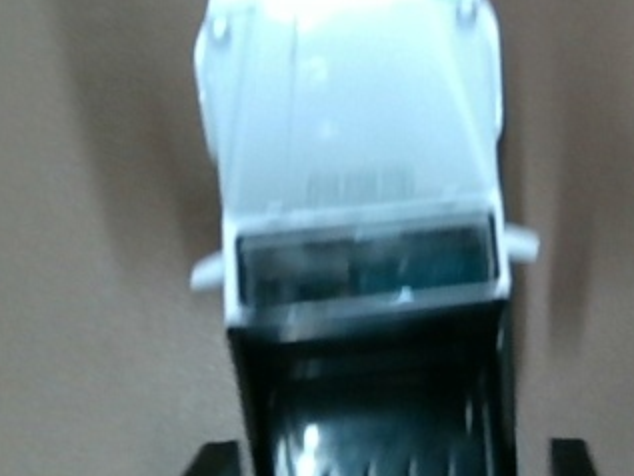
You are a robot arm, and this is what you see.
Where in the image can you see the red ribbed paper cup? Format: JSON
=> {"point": null}
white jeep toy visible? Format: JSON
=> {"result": true}
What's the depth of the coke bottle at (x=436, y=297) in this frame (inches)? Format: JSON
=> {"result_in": null}
